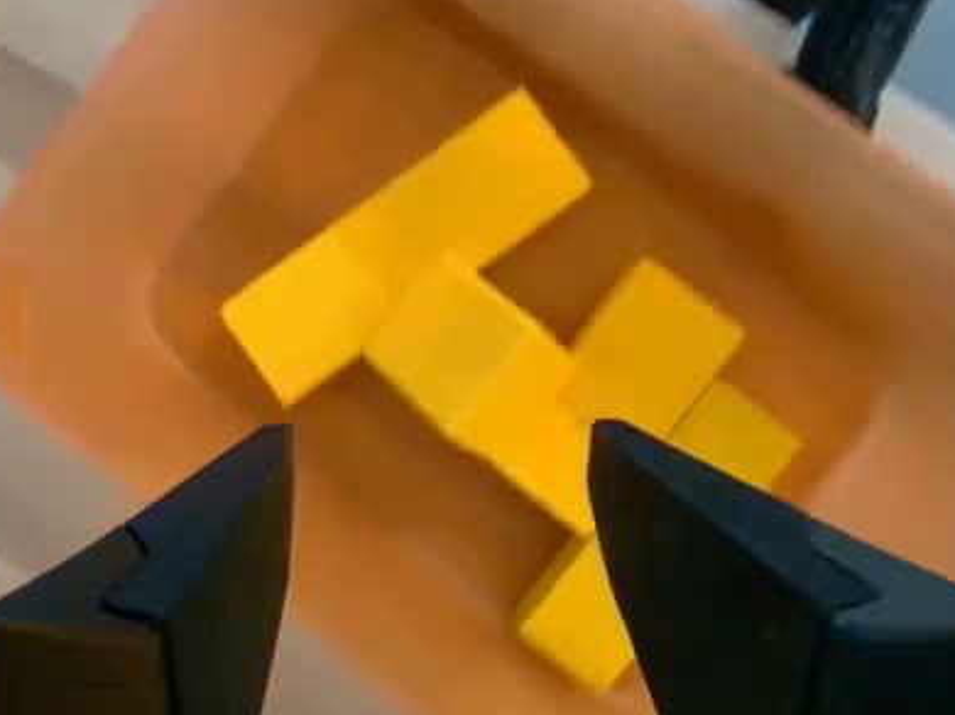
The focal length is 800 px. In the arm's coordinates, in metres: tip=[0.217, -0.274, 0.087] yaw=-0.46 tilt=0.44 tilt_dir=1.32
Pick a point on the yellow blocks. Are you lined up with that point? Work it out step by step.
Yellow blocks: at (483, 341)
Spot straight below the gripper: (453, 420)
Error right in the picture ~ 0.007 m
Error up in the picture ~ 0.018 m
Picture right, in the arm's axes = (cos(yaw), sin(yaw)) = (cos(-0.46), sin(-0.46)) = (0.896, -0.444)
Picture up, in the arm's axes = (-sin(yaw), cos(yaw)) = (0.444, 0.896)
Move = error right * picture right + error up * picture up = 0.007 * (0.896, -0.444) + 0.018 * (0.444, 0.896) = (0.014, 0.013) m
New position = tip + move = (0.217, -0.274) + (0.014, 0.013) = (0.231, -0.261) m
Distance to move = sqrt(0.014**2 + 0.013**2) = 0.019 m
Lined up (within 0.02 m)? 0.019 < 0.02, so yes
